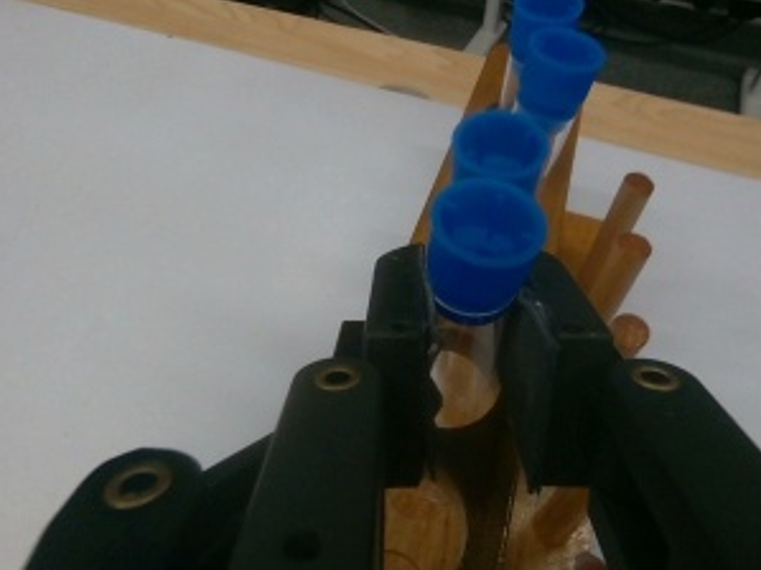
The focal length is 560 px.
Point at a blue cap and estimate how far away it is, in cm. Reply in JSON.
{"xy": [502, 146], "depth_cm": 8.0}
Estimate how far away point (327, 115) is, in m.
0.308
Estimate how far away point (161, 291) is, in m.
0.225
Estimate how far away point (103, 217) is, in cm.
25.0
